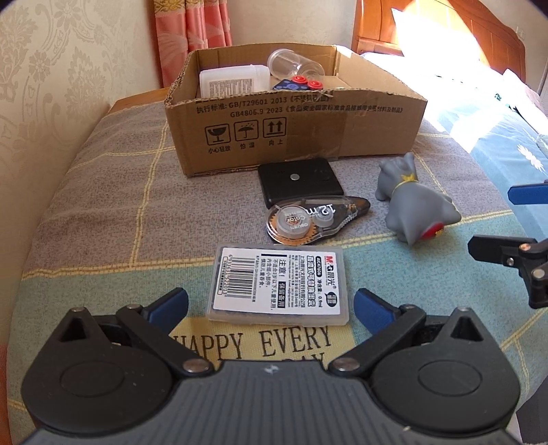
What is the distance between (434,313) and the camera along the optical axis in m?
0.150

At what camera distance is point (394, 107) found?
20.3 centimetres

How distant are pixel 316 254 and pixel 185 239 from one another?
100 millimetres

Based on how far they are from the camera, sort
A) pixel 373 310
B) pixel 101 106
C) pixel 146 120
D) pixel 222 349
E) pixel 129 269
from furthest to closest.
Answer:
pixel 101 106, pixel 146 120, pixel 129 269, pixel 222 349, pixel 373 310

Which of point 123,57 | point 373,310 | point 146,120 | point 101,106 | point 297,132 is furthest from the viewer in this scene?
point 123,57

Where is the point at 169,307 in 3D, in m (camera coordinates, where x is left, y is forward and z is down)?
(0.051, 0.118, 0.039)

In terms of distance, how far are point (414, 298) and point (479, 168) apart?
0.254 metres

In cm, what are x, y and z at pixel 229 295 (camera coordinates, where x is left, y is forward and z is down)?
(2.5, 15.2, 4.0)

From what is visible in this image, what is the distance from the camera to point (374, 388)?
0.046 meters

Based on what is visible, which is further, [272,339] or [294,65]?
[294,65]

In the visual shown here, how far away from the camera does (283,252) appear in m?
0.170

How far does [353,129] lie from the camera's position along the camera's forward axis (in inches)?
8.63

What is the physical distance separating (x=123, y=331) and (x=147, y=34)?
33.04 inches

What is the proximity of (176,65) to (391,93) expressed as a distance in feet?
2.514

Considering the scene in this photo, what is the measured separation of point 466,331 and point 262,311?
0.363 feet

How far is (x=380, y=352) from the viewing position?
0.062 metres

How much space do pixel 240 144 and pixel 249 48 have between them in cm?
25.1

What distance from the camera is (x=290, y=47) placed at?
1.125 feet

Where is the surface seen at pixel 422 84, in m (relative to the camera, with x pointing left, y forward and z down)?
(-0.613, 0.768, -0.584)

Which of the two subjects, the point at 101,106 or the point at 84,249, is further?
the point at 101,106

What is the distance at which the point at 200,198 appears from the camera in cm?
21.8

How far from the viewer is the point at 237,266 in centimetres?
16.5

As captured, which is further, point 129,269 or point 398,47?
point 398,47
